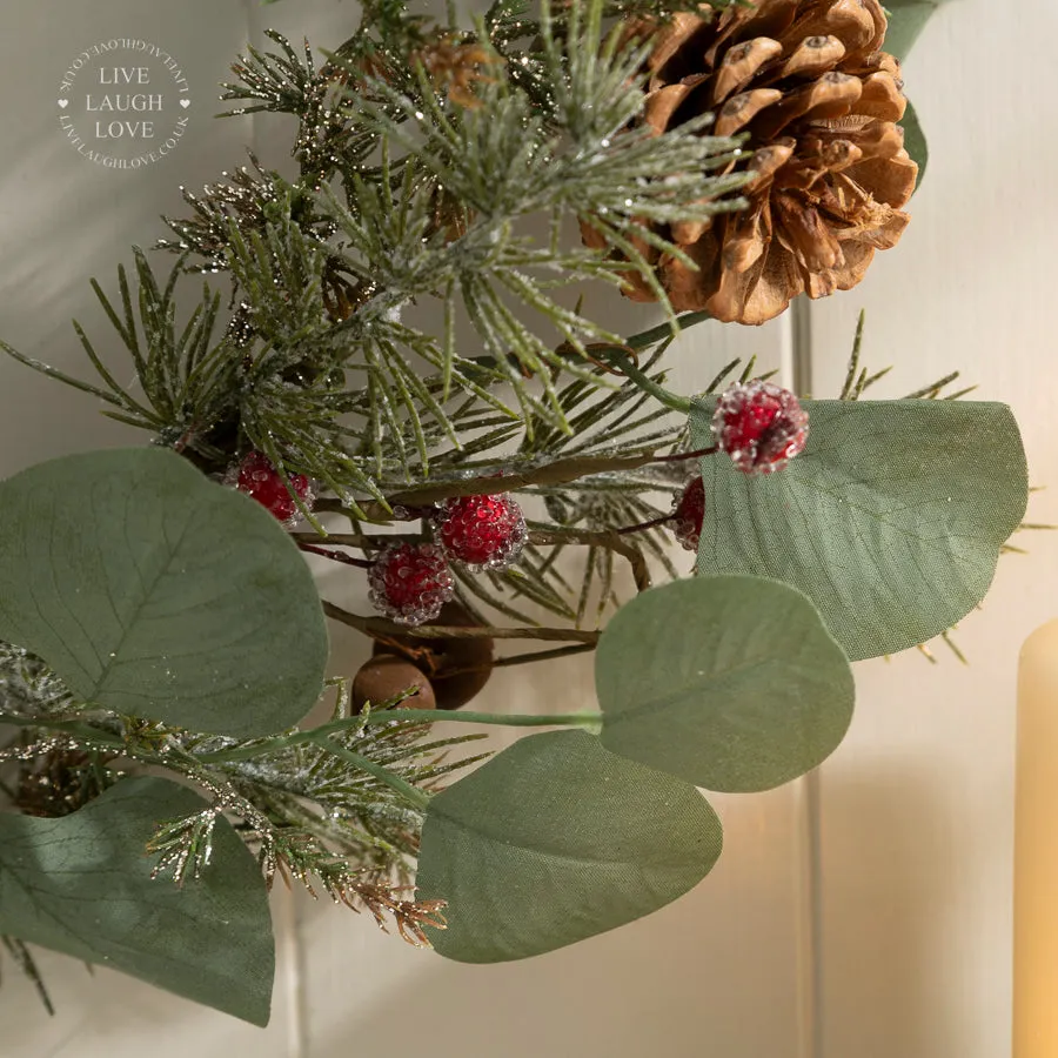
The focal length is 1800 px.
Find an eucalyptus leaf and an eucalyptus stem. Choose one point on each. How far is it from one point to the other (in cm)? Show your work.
Eucalyptus leaf: at (872, 515), depth ~ 25.0 cm
Eucalyptus stem: at (486, 718), depth ~ 23.2 cm
Gap across the image ~ 5.9 cm
Depth gap = 25.0 - 23.2 = 1.8 cm
Straight-line distance = sqrt(gap across the image**2 + depth gap**2) = sqrt(5.9**2 + 1.8**2) = 6.2 cm
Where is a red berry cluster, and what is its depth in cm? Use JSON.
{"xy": [459, 542], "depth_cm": 25.7}
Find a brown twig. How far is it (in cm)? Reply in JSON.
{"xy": [453, 630], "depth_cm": 28.1}
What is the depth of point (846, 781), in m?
0.335
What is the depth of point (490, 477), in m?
0.256
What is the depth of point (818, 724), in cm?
21.8
